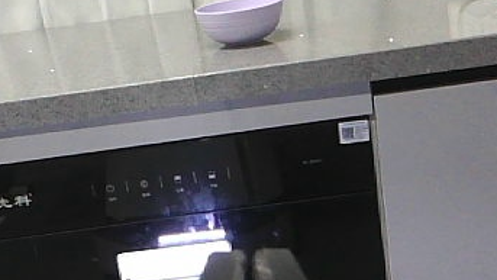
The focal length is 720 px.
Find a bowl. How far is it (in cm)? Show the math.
Location: (244, 19)
Edges: (203, 28), (280, 12)
Size in the image = sqrt((280 - 203)^2 + (28 - 12)^2) = 79 px
Real size ≈ 11.2 cm
Depth = focal length * real size / size in the image = 720 * 11.2 / 79 = 102.1 cm
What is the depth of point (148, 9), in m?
1.54
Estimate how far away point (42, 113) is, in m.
0.94
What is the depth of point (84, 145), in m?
0.96
